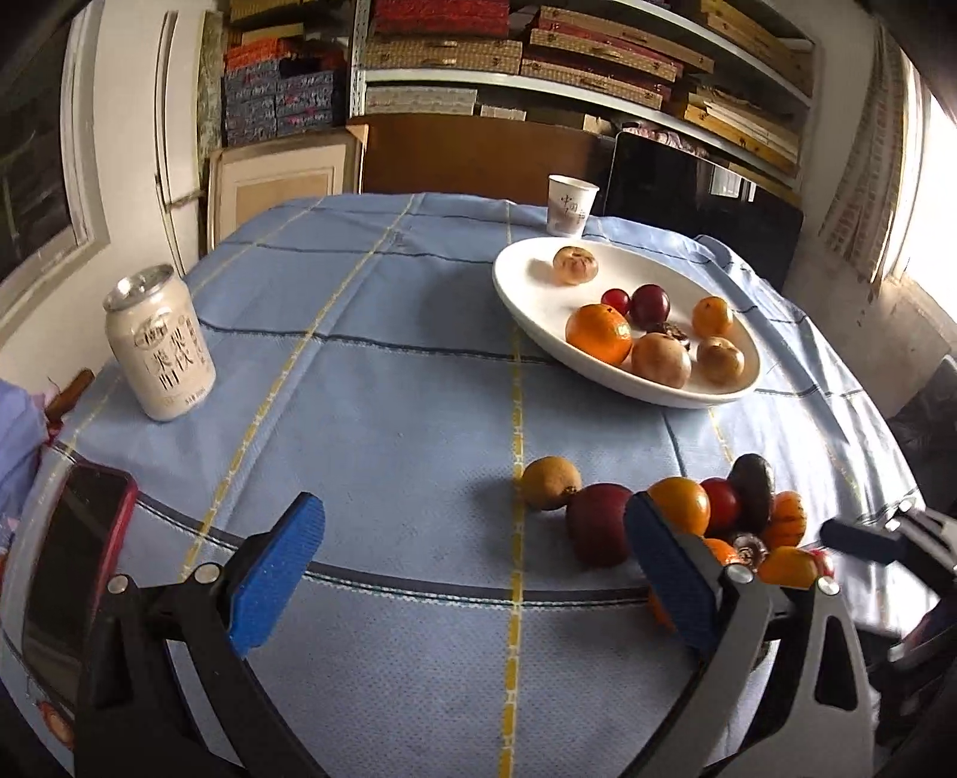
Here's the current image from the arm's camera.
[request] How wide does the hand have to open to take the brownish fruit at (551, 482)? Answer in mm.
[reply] Looks like 30 millimetres.
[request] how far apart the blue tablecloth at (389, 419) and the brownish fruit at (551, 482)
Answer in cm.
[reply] Roughly 10.1 centimetres in a straight line.
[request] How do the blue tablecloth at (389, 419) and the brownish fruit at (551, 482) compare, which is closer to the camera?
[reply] The brownish fruit is closer.
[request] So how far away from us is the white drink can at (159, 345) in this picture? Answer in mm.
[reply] Somewhere near 154 millimetres.
